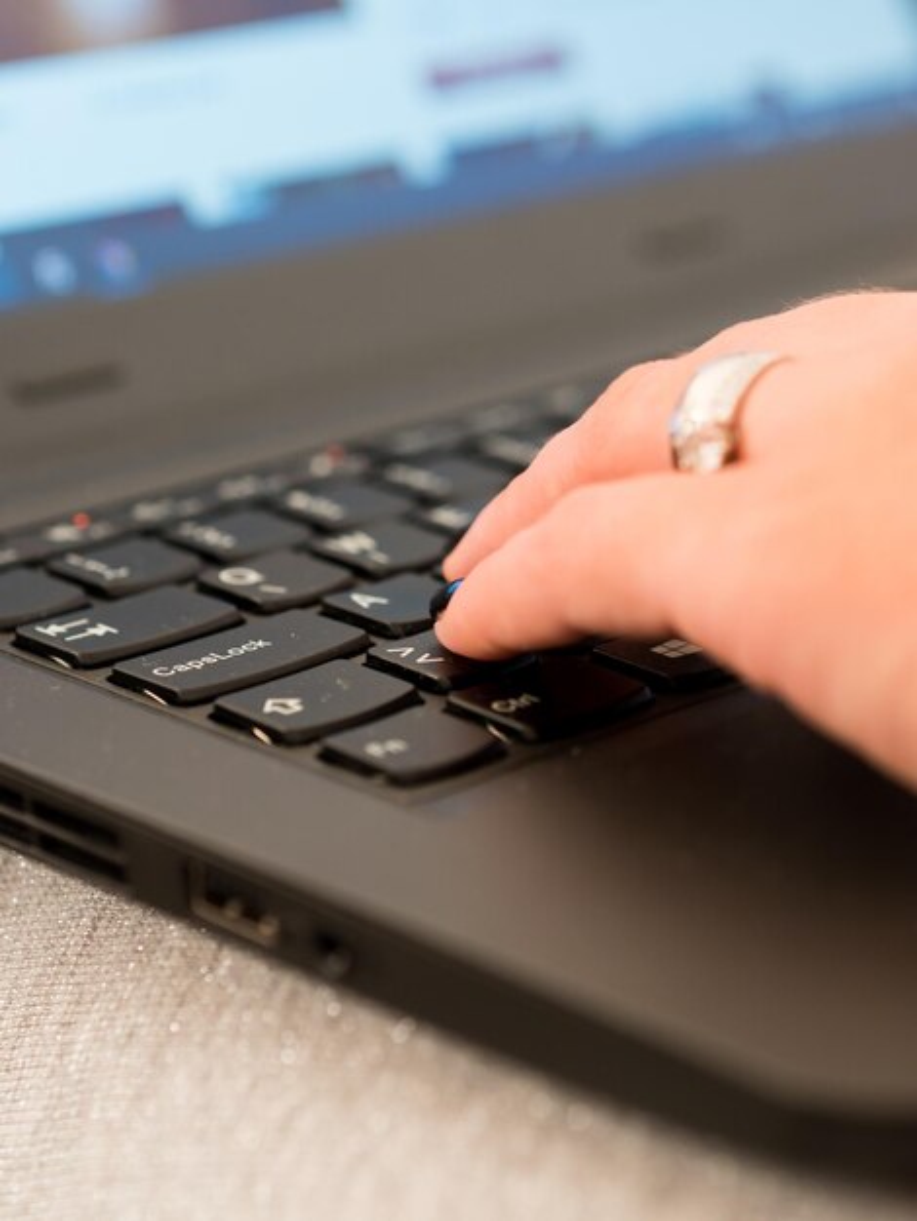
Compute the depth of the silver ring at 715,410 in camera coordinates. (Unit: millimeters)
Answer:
299 millimeters.
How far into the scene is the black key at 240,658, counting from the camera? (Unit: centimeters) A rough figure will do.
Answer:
32 centimeters.
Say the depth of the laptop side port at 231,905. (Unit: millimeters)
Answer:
285 millimeters.
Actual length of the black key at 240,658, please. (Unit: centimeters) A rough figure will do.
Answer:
3 centimeters.
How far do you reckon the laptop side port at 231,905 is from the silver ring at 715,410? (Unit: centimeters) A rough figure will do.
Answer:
7 centimeters.
